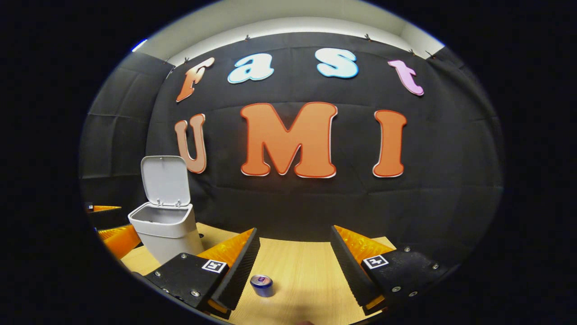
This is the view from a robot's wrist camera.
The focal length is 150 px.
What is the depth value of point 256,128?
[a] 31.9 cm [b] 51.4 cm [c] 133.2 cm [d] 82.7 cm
[b] 51.4 cm
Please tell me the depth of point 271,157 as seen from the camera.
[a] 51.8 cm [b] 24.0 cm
[a] 51.8 cm
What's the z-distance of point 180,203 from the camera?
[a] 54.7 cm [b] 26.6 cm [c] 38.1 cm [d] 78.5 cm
[c] 38.1 cm
